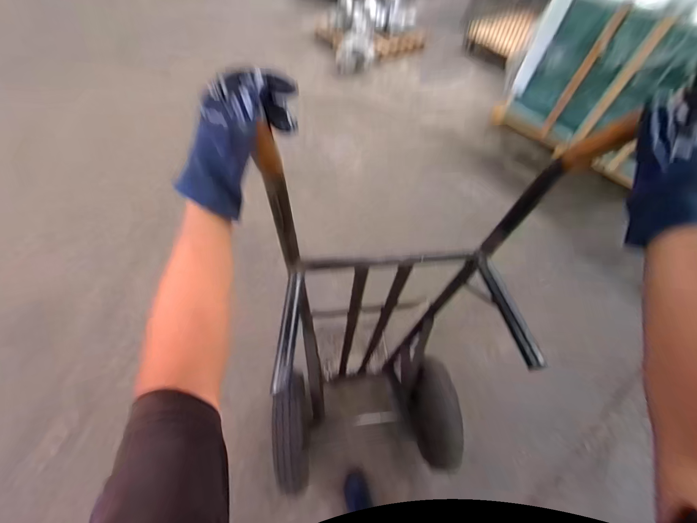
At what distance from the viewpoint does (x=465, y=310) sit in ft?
4.835

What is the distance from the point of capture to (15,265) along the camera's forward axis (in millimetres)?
1691

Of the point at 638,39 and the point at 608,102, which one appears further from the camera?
the point at 608,102

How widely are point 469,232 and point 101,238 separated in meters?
2.388

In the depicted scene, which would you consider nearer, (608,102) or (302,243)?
(302,243)

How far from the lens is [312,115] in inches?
88.62

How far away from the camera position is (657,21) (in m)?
1.633

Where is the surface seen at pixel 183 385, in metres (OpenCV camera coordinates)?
(-0.153, 0.114, 0.287)

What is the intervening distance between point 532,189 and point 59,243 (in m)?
2.499

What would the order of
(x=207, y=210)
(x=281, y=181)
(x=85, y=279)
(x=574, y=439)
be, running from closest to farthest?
(x=207, y=210), (x=281, y=181), (x=574, y=439), (x=85, y=279)

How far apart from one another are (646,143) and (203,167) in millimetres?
457

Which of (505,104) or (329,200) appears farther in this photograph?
(505,104)

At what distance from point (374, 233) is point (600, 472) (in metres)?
1.431

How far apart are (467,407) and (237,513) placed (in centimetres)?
99.9

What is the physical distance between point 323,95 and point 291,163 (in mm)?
790

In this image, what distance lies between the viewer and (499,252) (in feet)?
6.701

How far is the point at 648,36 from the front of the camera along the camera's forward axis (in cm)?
167.5

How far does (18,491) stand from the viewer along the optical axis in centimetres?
117.4

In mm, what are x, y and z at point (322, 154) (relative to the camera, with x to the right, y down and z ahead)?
(-187, -757, 2202)

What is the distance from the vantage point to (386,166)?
240.2 centimetres

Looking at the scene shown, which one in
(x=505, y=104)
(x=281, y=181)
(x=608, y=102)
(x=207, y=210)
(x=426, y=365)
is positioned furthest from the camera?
(x=505, y=104)

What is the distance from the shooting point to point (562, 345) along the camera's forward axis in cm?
152.7

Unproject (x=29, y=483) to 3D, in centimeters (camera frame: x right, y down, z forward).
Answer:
(-123.2, 85.8, 119.9)
